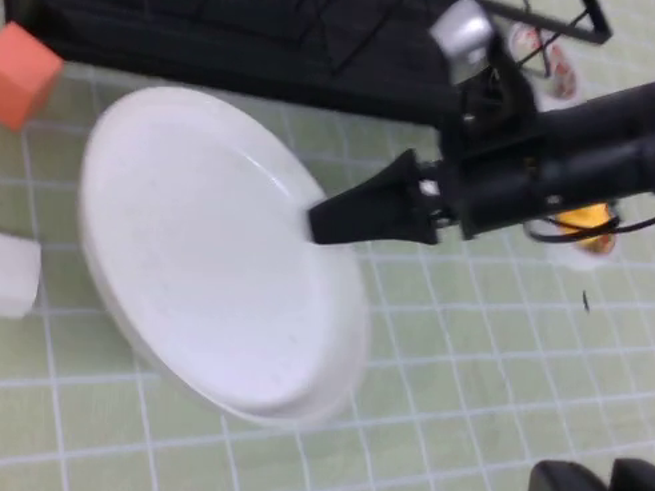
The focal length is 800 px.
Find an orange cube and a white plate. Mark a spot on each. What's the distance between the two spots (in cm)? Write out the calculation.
Orange cube: pixel (16, 71), depth ≈ 47.2 cm
White plate: pixel (215, 284), depth ≈ 44.6 cm
Offset in the image plane ≈ 17.2 cm
Depth offset = 47.2 - 44.6 = 2.6 cm
Straight-line distance = √(offset in the image plane² + depth offset²) = √(17.2² + 2.6²) = 17.4 cm
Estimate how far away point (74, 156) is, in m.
0.516
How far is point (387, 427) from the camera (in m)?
0.539
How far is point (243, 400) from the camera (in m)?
0.419
